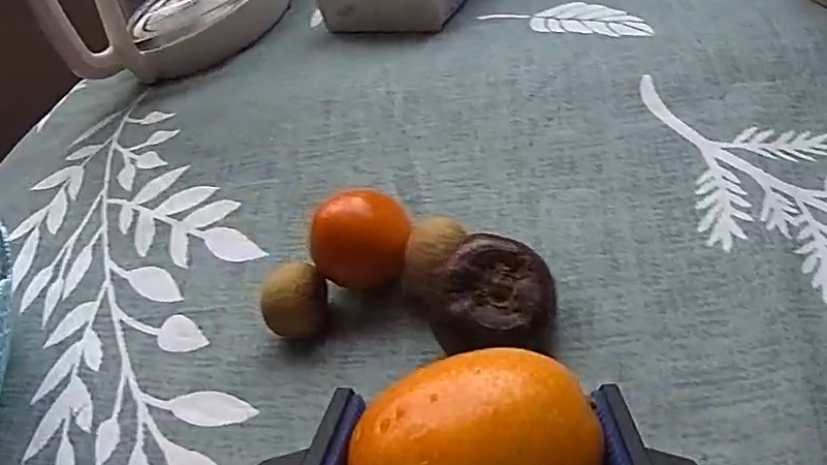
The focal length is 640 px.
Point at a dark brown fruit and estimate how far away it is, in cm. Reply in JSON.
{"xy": [496, 292], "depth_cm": 19.6}
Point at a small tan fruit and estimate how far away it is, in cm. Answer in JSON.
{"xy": [295, 292], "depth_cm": 22.1}
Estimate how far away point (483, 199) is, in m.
0.261
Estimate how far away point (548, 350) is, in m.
0.205
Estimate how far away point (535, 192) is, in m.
0.258
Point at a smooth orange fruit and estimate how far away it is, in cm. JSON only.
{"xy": [479, 452], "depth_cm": 9.1}
